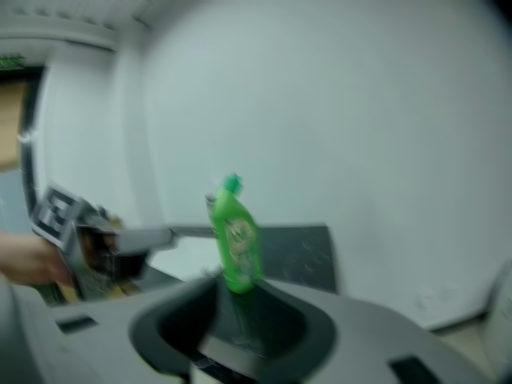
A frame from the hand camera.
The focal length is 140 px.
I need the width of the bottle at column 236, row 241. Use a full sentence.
The width of the bottle at column 236, row 241 is 83 mm.

